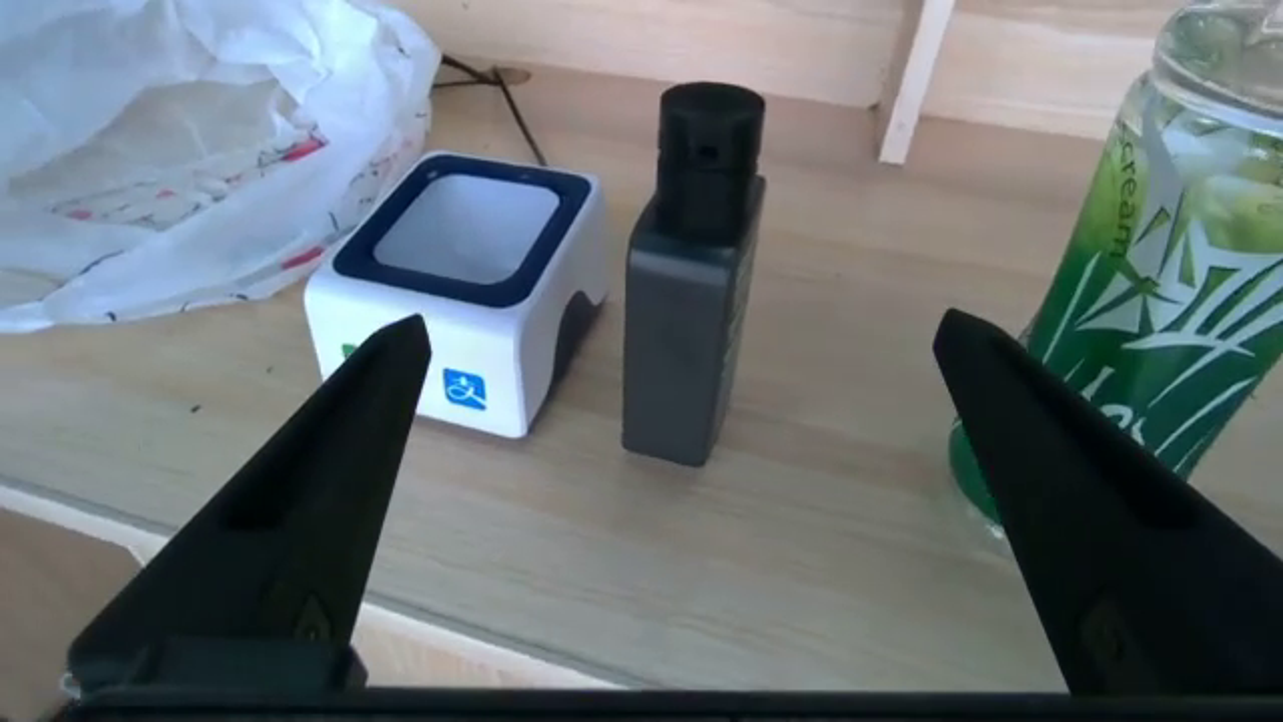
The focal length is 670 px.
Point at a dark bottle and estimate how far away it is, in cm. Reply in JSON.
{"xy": [692, 299], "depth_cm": 21.3}
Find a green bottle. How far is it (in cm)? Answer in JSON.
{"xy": [1143, 281], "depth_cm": 17.0}
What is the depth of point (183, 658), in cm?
6.2
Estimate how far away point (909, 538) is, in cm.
25.2
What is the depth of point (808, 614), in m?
0.228
